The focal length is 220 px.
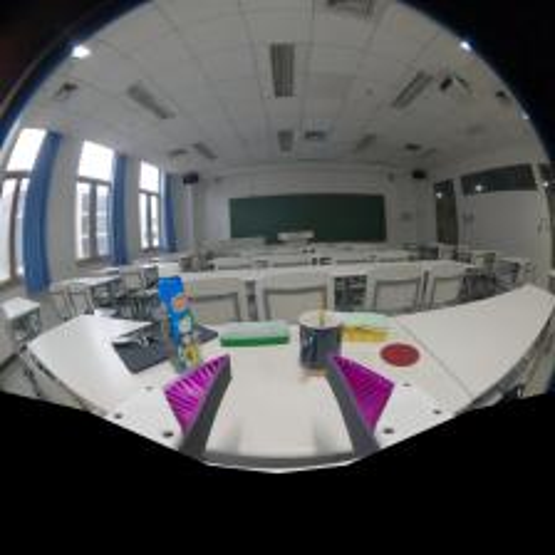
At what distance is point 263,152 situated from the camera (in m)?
5.090

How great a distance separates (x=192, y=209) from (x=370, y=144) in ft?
17.795

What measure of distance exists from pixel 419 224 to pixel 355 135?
5.076m

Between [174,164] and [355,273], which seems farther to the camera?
[174,164]

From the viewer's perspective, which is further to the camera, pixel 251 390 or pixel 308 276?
pixel 308 276

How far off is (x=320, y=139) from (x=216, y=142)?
2485 millimetres

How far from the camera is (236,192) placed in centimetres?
657.8

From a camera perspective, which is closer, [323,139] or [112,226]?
[112,226]

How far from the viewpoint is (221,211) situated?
6.659 m

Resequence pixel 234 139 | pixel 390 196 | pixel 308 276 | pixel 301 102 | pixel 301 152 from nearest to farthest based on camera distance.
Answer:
pixel 308 276 < pixel 301 102 < pixel 234 139 < pixel 301 152 < pixel 390 196

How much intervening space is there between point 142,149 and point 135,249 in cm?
224.1

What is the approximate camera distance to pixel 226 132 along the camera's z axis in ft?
12.105

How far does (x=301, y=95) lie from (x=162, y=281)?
12.394ft

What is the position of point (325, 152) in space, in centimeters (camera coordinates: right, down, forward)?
(135.7, -352.2, 532.3)

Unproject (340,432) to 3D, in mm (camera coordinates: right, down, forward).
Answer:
(81, 200, 216)

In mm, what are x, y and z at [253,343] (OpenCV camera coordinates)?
(-55, 152, 481)

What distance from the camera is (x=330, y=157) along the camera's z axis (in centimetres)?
571.7

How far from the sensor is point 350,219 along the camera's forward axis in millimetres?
6874

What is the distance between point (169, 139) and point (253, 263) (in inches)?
137.57

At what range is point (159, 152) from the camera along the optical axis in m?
3.763

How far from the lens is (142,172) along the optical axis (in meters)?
4.144

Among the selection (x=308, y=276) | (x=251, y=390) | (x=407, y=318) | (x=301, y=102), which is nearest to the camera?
(x=251, y=390)

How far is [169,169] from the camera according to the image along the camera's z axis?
16.318ft
